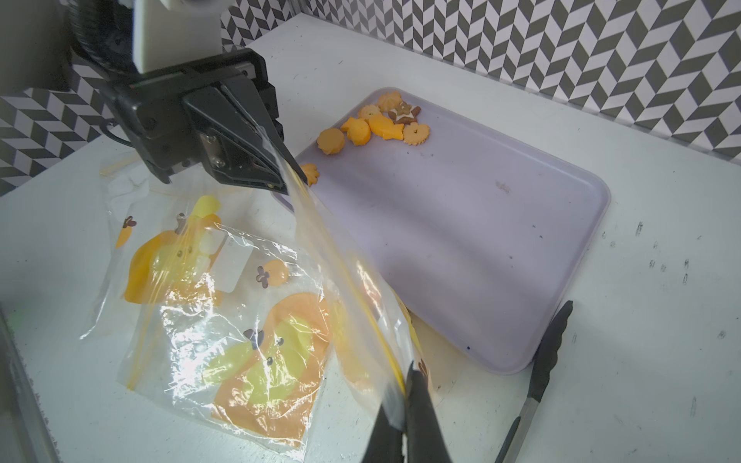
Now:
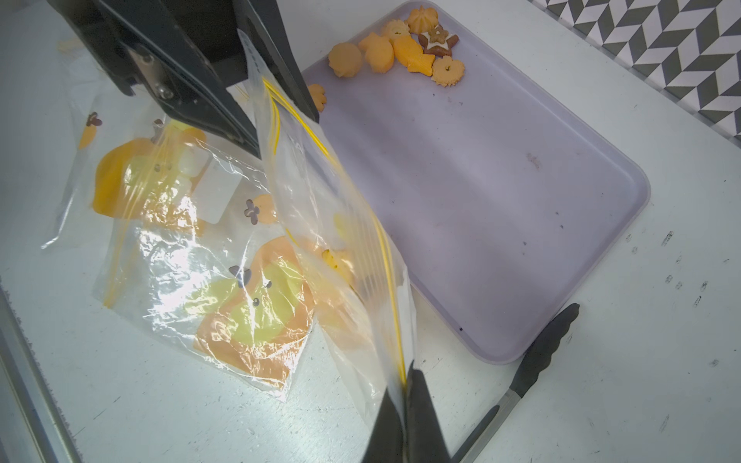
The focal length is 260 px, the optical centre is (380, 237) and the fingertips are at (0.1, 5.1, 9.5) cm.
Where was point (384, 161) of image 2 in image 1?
[375, 212]
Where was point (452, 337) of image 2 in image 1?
[462, 358]
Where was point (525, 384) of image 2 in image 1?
[539, 387]
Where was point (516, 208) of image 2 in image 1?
[497, 228]
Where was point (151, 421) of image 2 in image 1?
out of view
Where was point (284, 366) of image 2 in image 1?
[300, 423]
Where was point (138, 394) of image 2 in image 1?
out of view
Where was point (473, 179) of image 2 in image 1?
[454, 212]
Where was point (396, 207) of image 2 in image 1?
[391, 248]
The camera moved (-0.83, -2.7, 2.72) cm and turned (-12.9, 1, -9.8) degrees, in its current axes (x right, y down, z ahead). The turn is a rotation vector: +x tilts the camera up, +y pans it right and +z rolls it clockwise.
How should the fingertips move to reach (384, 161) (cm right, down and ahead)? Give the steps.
Match in image 1: (375, 212)
Lens distortion: small, but non-square pixels can throw off triangulation
Estimated depth ≈ 30.5 cm
Right of the camera ≈ 0.4 cm
Down from the camera ≈ -8.3 cm
From the fingertips = (right, down, depth) - fingertips = (0.4, -8.3, 30.5) - (0.1, 5.1, 9.5) = (0.3, -13.4, 21.0) cm
Would the fingertips close on that exact spot? no
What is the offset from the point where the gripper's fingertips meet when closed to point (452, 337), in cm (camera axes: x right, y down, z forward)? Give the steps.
Match in image 1: (462, 358)
Lens distortion: small
Without the rotation = (462, 358) rotated by (12.9, -1, 9.8) degrees = (436, 303)
Parallax in y = 303 - 337 = -34 px
Pixels from centre = 303 - 237 = 66 px
Depth = (focal length * move down - pixels from centre * move ahead) / parallax = (260 * (-2.7) - 66 * 2.72) / (-34) = (-702 - 179.52) / (-34) = -881.52 / (-34) = 25.9 cm
Right of the camera ≈ 7.1 cm
Down from the camera ≈ 9.2 cm
From the fingertips = (right, down, depth) - fingertips = (7.1, 9.2, 25.9) - (0.1, 5.1, 9.5) = (7.0, 4.1, 16.4) cm
Would the fingertips close on that exact spot? no
